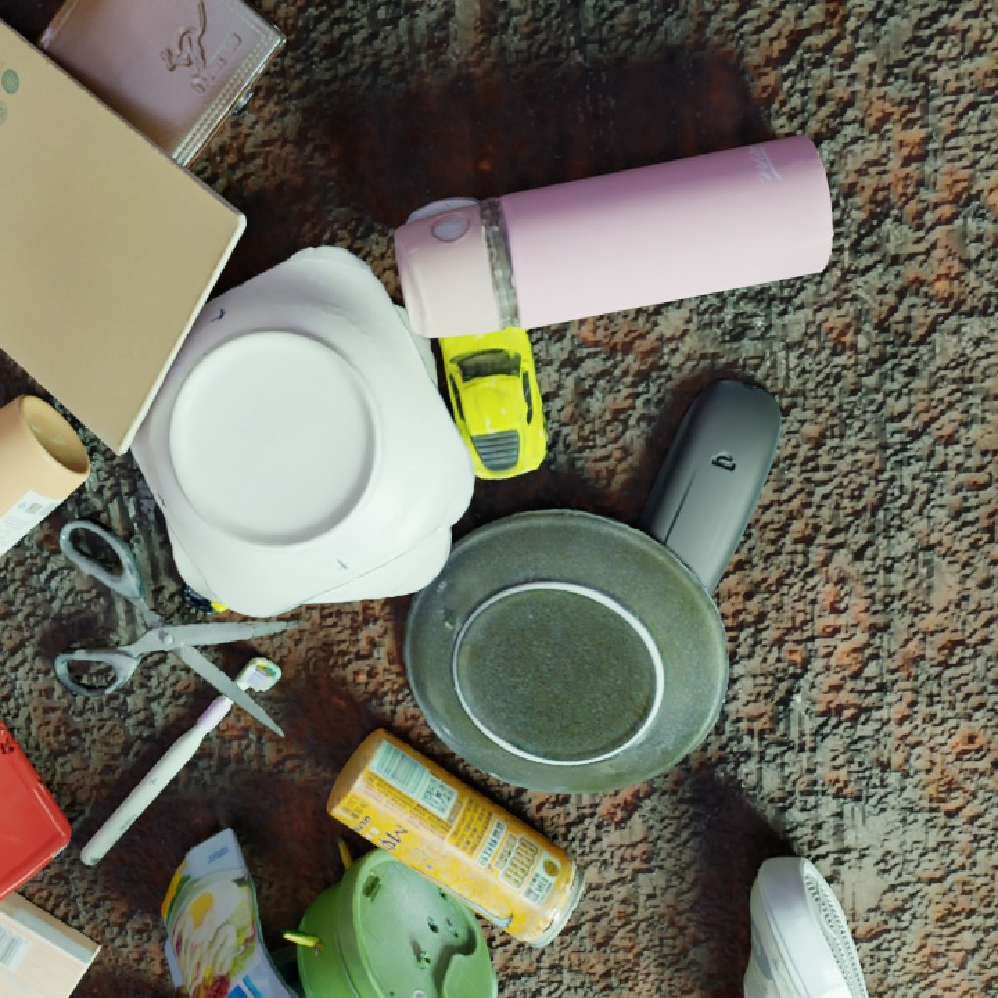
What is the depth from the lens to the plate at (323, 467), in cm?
68.6
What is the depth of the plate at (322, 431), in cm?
64.9
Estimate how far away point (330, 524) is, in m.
0.70
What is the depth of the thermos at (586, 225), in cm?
62.0
